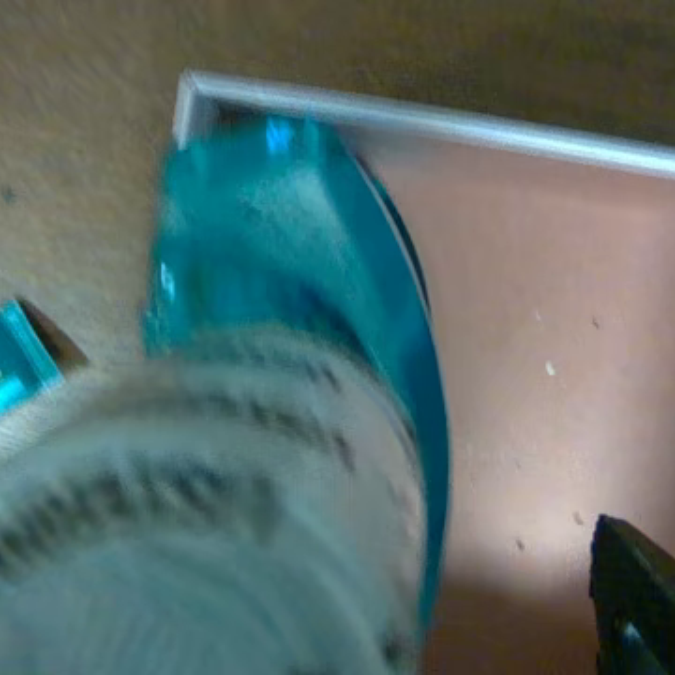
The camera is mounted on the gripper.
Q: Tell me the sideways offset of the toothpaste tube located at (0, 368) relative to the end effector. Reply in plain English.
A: To be in line with the toothpaste tube, the fingertips should slide 12.4 centimeters to the left.
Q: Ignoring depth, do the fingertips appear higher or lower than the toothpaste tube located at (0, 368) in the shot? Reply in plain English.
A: The fingertips are lower in the shot.
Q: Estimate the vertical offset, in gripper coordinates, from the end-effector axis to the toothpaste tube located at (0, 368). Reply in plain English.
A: The gripper's vertical error to the toothpaste tube located at (0, 368), expressed in its own frame, is 2.8 centimeters down.
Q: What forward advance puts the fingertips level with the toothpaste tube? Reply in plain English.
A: The axial distance from the jaws to the toothpaste tube is 11.7 centimeters.
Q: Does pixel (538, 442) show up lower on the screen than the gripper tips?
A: No.
